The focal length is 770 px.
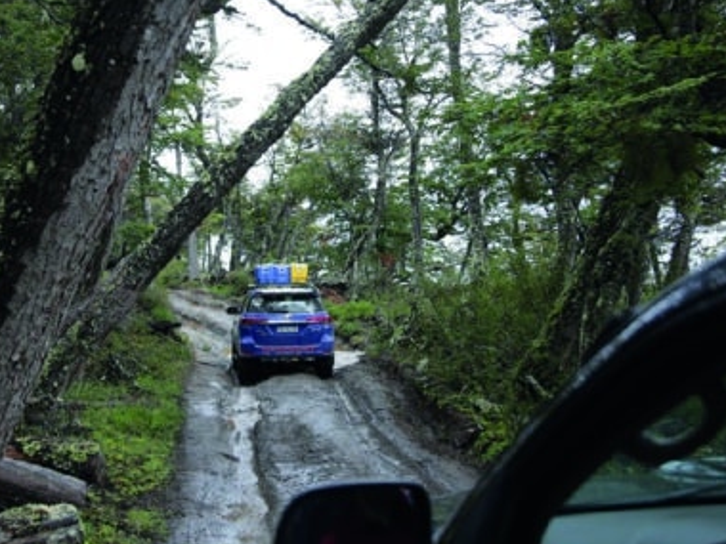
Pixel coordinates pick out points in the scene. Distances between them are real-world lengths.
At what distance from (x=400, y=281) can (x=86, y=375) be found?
539 inches

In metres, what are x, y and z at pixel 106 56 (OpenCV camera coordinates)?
(-1.43, -1.20, 4.12)

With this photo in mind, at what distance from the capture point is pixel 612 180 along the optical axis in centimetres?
949

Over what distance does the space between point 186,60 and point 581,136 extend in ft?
31.5

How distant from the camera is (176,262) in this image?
118 feet

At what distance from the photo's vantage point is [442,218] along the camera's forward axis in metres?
30.4

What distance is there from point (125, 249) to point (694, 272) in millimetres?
22685

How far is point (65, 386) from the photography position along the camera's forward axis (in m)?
9.07

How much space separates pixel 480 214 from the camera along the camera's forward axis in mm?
20034

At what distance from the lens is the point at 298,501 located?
1448 millimetres

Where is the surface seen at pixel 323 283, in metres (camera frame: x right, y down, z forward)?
(-1.65, 0.46, 31.41)

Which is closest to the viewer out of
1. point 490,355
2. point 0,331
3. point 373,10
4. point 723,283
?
point 723,283

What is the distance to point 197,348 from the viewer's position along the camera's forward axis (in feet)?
65.1

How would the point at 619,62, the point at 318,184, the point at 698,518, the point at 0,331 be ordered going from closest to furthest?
1. the point at 698,518
2. the point at 0,331
3. the point at 619,62
4. the point at 318,184

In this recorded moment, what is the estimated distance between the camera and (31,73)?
44.0 feet

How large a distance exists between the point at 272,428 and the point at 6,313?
7.07 metres

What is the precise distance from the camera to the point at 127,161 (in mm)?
4358

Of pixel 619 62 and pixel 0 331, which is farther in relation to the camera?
pixel 619 62

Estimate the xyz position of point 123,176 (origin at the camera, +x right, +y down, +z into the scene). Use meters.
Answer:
(-1.41, -0.56, 4.39)

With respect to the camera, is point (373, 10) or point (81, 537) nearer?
point (81, 537)

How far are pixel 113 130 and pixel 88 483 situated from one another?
13.4 ft

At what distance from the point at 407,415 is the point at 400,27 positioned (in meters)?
13.0

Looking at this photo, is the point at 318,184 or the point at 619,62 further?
the point at 318,184
